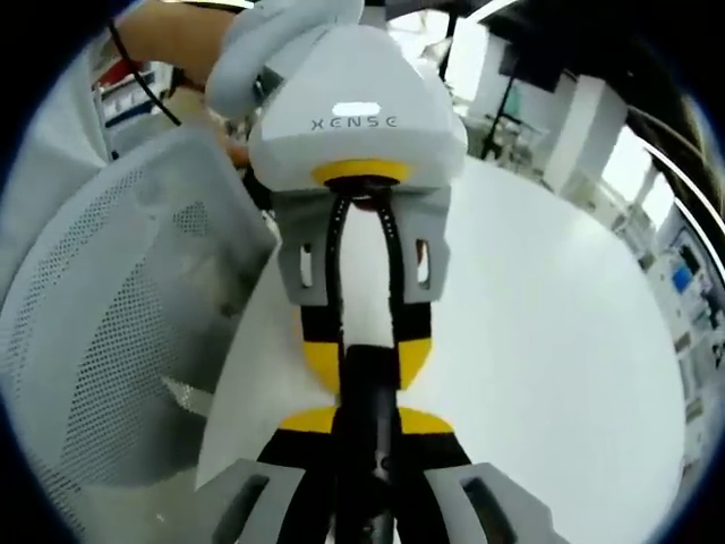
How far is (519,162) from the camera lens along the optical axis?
64.45 inches

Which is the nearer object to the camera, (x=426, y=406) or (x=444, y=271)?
(x=444, y=271)

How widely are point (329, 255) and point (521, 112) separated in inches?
77.38

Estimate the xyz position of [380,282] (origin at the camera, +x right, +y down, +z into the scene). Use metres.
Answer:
(0.015, -0.007, 0.229)

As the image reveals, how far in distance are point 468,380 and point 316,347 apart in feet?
0.421

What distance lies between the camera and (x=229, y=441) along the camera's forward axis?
0.126m

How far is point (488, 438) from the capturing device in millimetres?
147

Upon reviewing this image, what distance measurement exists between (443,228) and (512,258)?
230 millimetres

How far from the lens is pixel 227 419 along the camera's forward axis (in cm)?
13.5

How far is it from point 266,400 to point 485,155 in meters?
2.029

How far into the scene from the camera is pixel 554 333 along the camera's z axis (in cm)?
21.5

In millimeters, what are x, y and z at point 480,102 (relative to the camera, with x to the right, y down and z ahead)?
(1410, -2284, 1970)

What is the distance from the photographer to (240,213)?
8.15 inches

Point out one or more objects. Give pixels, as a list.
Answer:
- mesh chair (101,340)

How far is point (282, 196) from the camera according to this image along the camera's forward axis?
11.0cm

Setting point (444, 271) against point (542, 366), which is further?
point (542, 366)

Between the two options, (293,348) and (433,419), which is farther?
(293,348)

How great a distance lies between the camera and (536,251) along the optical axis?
308 millimetres
